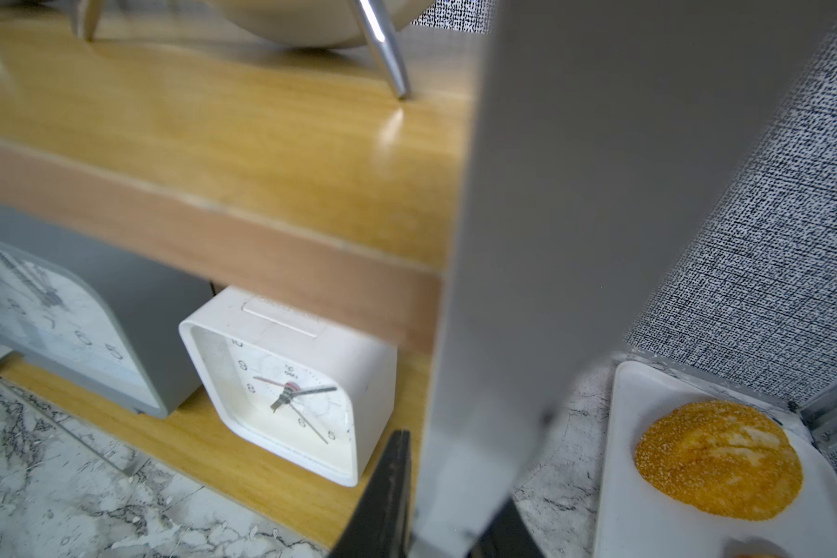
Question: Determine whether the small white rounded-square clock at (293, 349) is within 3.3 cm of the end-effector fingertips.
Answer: No

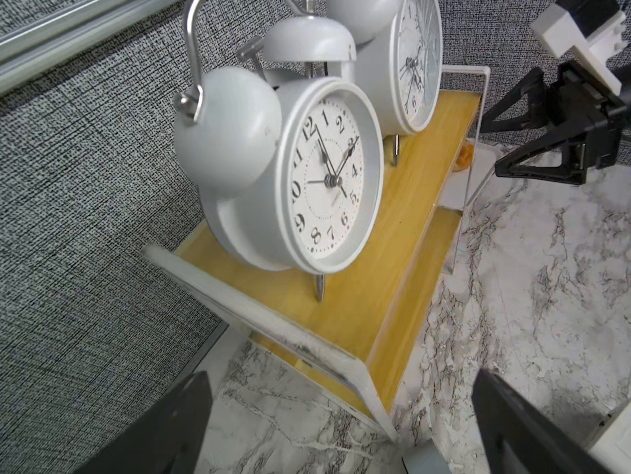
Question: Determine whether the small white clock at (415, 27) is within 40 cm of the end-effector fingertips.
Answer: Yes

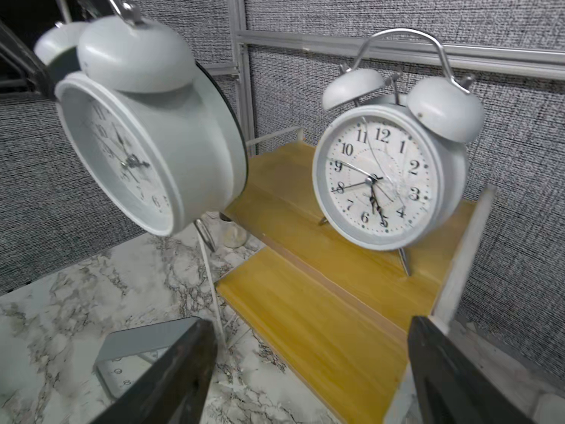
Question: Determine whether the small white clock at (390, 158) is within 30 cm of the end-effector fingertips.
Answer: Yes

